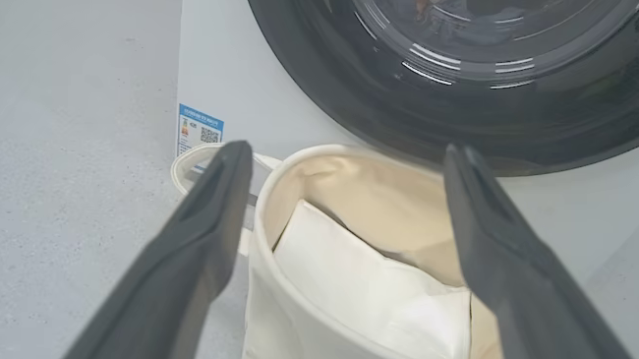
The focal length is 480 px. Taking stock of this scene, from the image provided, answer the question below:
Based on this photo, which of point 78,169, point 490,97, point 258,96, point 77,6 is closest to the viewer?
point 490,97

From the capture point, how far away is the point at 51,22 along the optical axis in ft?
3.338

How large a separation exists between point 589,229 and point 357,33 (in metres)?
0.370

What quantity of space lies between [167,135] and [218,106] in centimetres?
22.8

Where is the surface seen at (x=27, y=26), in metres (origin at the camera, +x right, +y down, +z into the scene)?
(-0.601, -0.315, 0.994)

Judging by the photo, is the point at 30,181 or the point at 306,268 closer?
the point at 306,268

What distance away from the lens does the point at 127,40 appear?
1.024 meters

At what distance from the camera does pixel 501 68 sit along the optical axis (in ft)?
1.610

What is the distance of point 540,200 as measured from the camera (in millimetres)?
567

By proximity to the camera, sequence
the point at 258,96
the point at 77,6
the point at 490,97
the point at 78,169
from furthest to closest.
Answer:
the point at 77,6 > the point at 78,169 > the point at 258,96 > the point at 490,97

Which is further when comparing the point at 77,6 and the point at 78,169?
the point at 77,6

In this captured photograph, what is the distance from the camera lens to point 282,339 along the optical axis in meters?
0.484

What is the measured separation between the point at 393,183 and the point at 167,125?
0.451 m

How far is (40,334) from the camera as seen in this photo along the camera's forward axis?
0.573 metres

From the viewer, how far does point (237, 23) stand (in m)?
0.548

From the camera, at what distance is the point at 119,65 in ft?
3.139

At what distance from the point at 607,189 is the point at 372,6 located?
33.9 cm

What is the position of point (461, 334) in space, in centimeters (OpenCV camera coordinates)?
(16.3, 17.6, 56.7)

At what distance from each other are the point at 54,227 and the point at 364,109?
44.1cm

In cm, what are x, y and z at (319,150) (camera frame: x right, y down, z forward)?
(0.0, -3.3, 55.8)

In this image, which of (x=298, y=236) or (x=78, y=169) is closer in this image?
(x=298, y=236)

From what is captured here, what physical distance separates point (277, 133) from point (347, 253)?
0.176 m

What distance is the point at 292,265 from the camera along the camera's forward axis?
55.6 centimetres
